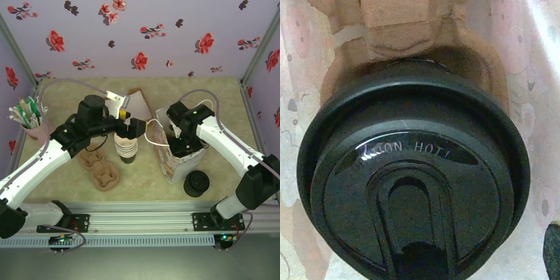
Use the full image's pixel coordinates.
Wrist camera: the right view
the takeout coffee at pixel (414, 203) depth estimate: 0.11 metres
